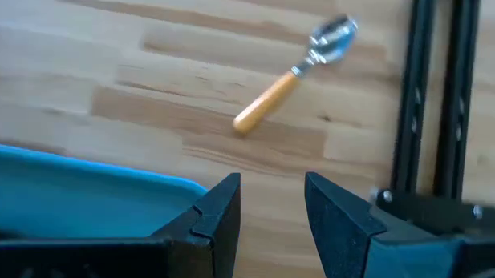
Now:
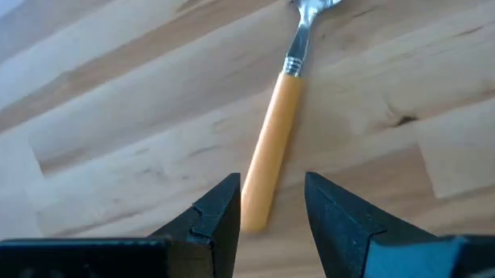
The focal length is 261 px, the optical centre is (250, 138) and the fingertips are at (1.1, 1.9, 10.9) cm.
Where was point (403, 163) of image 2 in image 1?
[316, 135]
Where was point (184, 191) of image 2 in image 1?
[215, 97]
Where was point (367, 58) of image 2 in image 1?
[324, 88]
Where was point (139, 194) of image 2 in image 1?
[191, 87]
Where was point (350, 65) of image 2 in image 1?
[317, 86]
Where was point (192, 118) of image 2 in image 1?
[240, 67]
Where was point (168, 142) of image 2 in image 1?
[222, 71]
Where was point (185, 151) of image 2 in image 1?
[228, 80]
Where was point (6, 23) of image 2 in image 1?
out of view
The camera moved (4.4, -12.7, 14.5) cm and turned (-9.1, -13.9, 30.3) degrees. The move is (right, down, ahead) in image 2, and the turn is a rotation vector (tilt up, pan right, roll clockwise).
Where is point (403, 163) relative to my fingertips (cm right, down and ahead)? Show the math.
Match in image 1: (316, 135)
Lens distortion: small
With the camera's turn undone = (316, 135) rotated by (9.1, 13.9, -30.3) degrees = (365, 38)
Shift in y = 38 - 163 = -125 px
Pixels from centre = 38 - 138 = -100 px
Depth = (focal length × move down - pixels from centre × move ahead) / shift = (261 × (-12.7) - (-100) × 14.5) / (-125) = (-3314.7 - (-1450)) / (-125) = -1864.7 / (-125) = 14.9 cm
Right of the camera = (x - centre x) × depth / focal length = (403 - 250) × 14.9 / 261 = 8.7 cm
Down from the camera = (y - centre y) × depth / focal length = (163 - 138) × 14.9 / 261 = 1.4 cm
From the fingertips = (right, down, depth) - fingertips = (8.7, 1.4, 14.9) - (1.1, 1.9, 10.9) = (7.6, -0.5, 4.0) cm
Between the fingers? no
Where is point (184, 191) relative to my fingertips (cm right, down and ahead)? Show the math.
Match in image 1: (215, 97)
Lens distortion: small
With the camera's turn undone = (215, 97) rotated by (9.1, 13.9, -30.3) degrees = (248, 63)
Shift in y = 63 - 191 = -128 px
Pixels from centre = 63 - 138 = -75 px
Depth = (focal length × move down - pixels from centre × move ahead) / shift = (261 × (-12.7) - (-75) × 14.5) / (-128) = (-3314.7 - (-1087.5)) / (-128) = -2227.2 / (-128) = 17.4 cm
Right of the camera = (x - centre x) × depth / focal length = (184 - 250) × 17.4 / 261 = -4.4 cm
Down from the camera = (y - centre y) × depth / focal length = (191 - 138) × 17.4 / 261 = 3.5 cm
From the fingertips = (right, down, depth) - fingertips = (-4.4, 3.5, 17.4) - (1.1, 1.9, 10.9) = (-5.5, 1.6, 6.5) cm
Between the fingers? no
